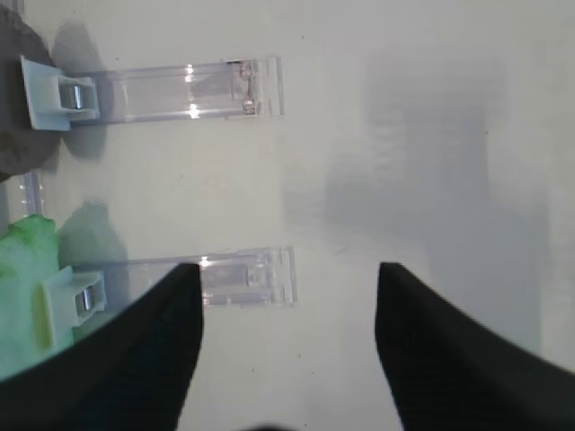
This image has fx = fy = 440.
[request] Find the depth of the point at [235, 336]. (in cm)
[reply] It's roughly 30.2 cm from the lens.
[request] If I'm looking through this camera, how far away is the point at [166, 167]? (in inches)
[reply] Around 11.4 in.
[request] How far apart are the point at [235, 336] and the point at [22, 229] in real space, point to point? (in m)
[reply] That's roughly 0.147 m.
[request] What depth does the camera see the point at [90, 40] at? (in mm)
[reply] Around 283 mm.
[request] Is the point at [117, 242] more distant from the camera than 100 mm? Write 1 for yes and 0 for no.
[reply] 1
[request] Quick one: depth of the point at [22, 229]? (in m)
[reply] Its depth is about 0.241 m.
